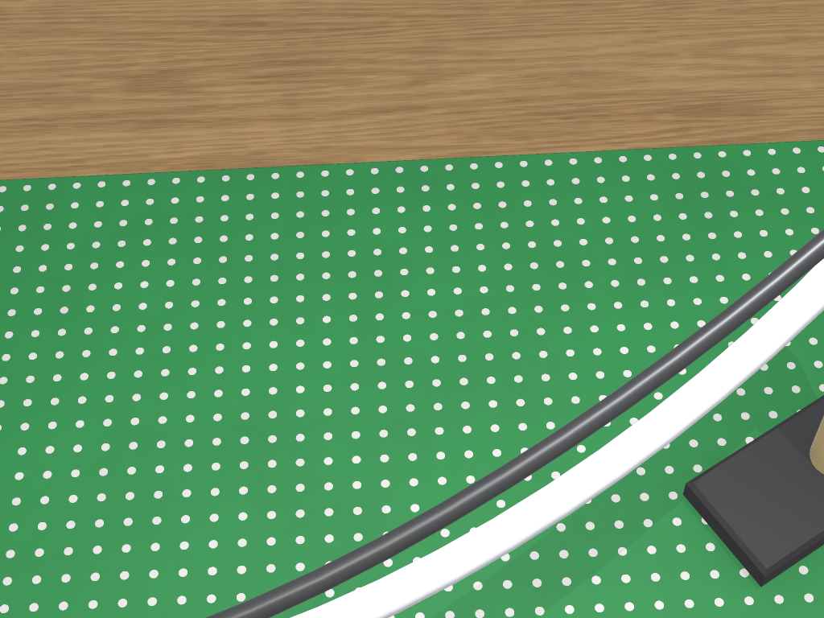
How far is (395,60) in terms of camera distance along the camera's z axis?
5.845ft

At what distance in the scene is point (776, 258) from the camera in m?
0.76

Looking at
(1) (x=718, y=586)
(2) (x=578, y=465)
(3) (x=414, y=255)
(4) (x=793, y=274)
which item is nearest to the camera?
(4) (x=793, y=274)

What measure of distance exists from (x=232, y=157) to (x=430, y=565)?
4.131 ft

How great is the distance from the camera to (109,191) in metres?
0.79

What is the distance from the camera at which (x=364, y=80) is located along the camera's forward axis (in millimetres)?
1766

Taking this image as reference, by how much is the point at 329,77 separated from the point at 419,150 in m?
0.15

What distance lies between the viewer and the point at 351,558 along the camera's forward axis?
452mm

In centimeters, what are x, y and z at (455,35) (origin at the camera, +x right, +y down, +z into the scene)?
(5.2, -32.4, 180.1)

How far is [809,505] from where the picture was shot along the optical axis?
666mm

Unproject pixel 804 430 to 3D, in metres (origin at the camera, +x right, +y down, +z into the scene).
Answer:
(0.177, 0.055, 0.686)

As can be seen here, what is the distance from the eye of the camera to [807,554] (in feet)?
2.19

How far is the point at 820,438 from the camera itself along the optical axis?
26.00 inches

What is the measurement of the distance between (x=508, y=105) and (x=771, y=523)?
3.696 ft

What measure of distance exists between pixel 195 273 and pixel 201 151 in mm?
975

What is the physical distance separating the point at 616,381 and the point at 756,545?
0.11 metres

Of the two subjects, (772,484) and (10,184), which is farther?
(10,184)

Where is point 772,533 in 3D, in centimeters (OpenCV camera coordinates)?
(15.6, 9.8, 65.9)

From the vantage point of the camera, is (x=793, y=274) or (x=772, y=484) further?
(x=772, y=484)

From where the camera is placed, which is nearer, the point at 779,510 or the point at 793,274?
the point at 793,274

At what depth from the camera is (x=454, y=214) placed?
0.78 meters

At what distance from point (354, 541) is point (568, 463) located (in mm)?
105

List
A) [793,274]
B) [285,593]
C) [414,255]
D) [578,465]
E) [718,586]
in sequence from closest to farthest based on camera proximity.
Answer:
[285,593], [793,274], [578,465], [718,586], [414,255]
